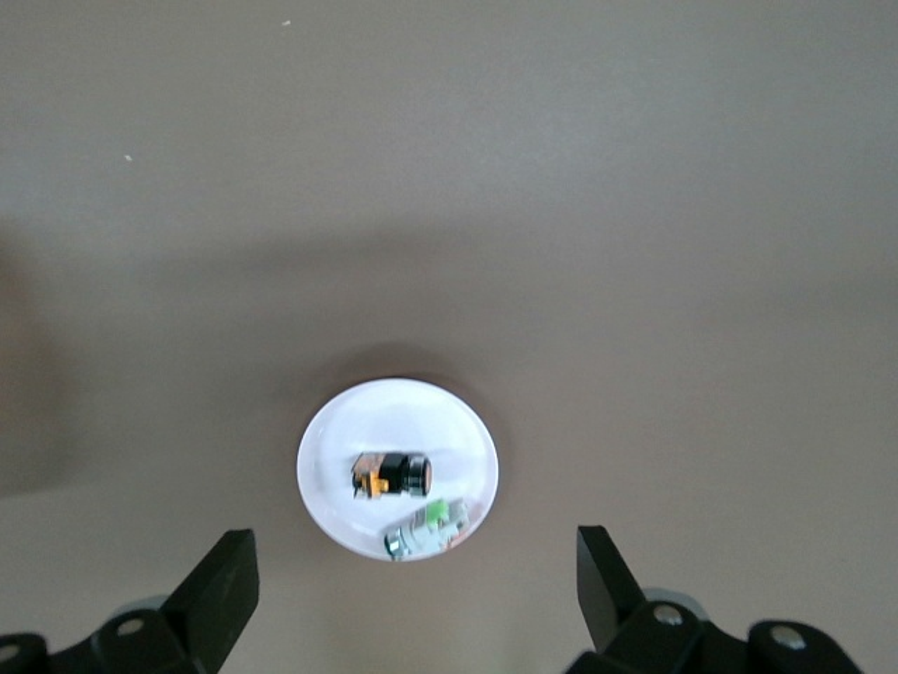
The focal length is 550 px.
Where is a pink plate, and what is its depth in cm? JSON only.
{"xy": [338, 437], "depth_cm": 50.3}
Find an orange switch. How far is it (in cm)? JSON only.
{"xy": [390, 473], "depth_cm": 47.8}
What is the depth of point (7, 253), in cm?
45.6
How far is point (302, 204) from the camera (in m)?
0.449
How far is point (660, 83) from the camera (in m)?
0.427
